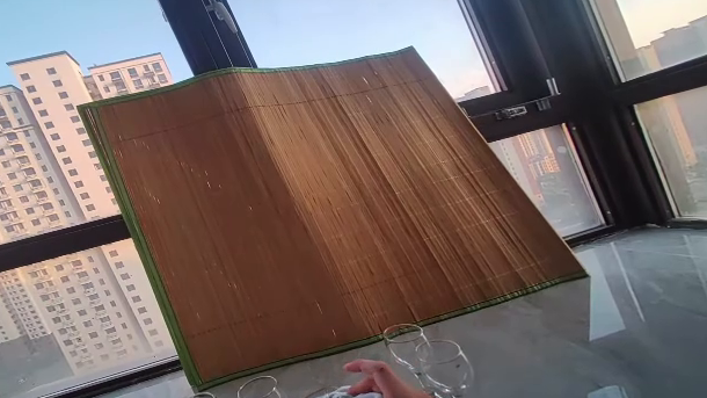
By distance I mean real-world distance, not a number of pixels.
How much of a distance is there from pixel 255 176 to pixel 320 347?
47.1 centimetres

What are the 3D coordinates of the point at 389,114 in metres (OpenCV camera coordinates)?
(0.076, -0.267, 0.917)

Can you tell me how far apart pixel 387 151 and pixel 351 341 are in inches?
21.59

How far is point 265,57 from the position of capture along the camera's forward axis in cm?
122.2

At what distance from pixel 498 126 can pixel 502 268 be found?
0.467 meters

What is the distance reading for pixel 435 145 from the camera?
0.921m

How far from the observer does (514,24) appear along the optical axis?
41.84 inches

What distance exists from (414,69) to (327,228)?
59.9cm

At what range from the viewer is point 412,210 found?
837mm

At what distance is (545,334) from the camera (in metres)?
0.671

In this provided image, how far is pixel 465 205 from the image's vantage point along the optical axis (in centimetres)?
88.0

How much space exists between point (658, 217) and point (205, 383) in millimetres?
1247

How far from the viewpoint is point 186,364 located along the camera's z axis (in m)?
0.649

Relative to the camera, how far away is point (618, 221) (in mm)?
1194

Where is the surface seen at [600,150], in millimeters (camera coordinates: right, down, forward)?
(625, -166, 1125)

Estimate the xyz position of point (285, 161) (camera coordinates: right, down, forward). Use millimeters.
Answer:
(-148, -108, 760)

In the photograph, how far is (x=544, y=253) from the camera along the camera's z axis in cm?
88.5
